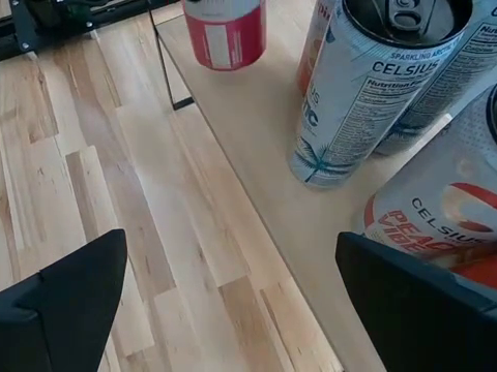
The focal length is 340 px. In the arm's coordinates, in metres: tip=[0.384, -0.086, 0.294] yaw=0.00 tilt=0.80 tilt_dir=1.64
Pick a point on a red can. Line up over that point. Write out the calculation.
Red can: pixel (226, 22)
Going straight down, the gripper lands at: (239, 315)
Gap right in the image ~ -0.003 m
Gap up in the image ~ 0.189 m
Image right, in the arm's axes = (cos(yaw), sin(yaw)) = (cos(0.00), sin(0.00)) = (1.000, 0.000)
Image up, in the arm's axes = (-sin(yaw), cos(yaw)) = (0.000, 1.000)
Move = gap right * image right + gap up * image up = -0.003 * (1.000, 0.000) + 0.189 * (0.000, 1.000) = (-0.003, 0.189) m
Target = tip + move = (0.384, -0.086) + (-0.003, 0.189) = (0.381, 0.103) m
Distance to move = sqrt((-0.003)**2 + 0.189**2) = 0.189 m
Lined up before the move (within 0.02 m)? 0.189 >= 0.02, so no
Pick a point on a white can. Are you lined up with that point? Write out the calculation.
White can: pixel (454, 203)
Going straight down, the gripper lands at: (239, 315)
Gap right in the image ~ 0.096 m
Gap up in the image ~ 0.026 m
Image right, in the arm's axes = (cos(yaw), sin(yaw)) = (cos(0.00), sin(0.00)) = (1.000, 0.000)
Image up, in the arm's axes = (-sin(yaw), cos(yaw)) = (0.000, 1.000)
Move = gap right * image right + gap up * image up = 0.096 * (1.000, 0.000) + 0.026 * (0.000, 1.000) = (0.096, 0.026) m
Target = tip + move = (0.384, -0.086) + (0.096, 0.026) = (0.480, -0.060) m
Distance to move = sqrt(0.096**2 + 0.026**2) = 0.099 m
Lined up (within 0.02 m)? 0.099 >= 0.02, so no
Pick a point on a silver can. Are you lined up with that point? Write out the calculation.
Silver can: pixel (391, 36)
Going straight down, the gripper lands at: (239, 315)
Gap right in the image ~ 0.067 m
Gap up in the image ~ 0.087 m
Image right, in the arm's axes = (cos(yaw), sin(yaw)) = (cos(0.00), sin(0.00)) = (1.000, 0.000)
Image up, in the arm's axes = (-sin(yaw), cos(yaw)) = (0.000, 1.000)
Move = gap right * image right + gap up * image up = 0.067 * (1.000, 0.000) + 0.087 * (0.000, 1.000) = (0.067, 0.087) m
Target = tip + move = (0.384, -0.086) + (0.067, 0.087) = (0.451, 0.001) m
Distance to move = sqrt(0.067**2 + 0.087**2) = 0.110 m
Lined up (within 0.02 m)? 0.110 >= 0.02, so no
